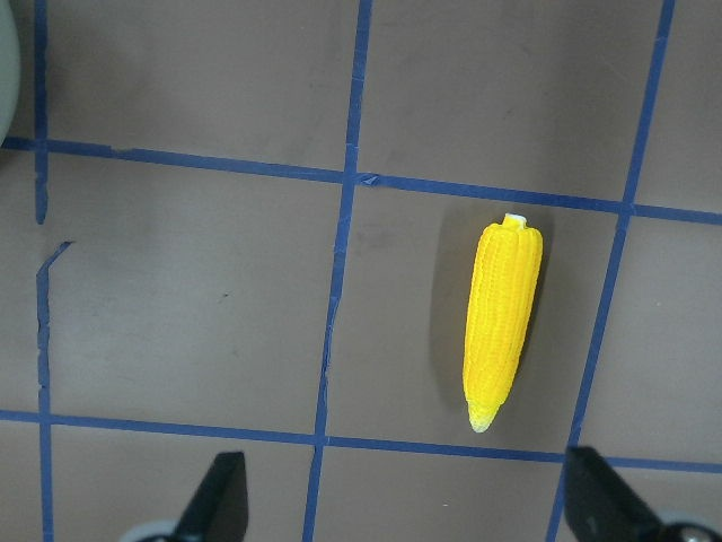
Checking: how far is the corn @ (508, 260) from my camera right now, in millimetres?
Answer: About 406 millimetres
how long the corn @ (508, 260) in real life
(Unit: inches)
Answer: About 7.5 inches
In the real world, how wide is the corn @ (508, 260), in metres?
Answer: About 0.047 metres
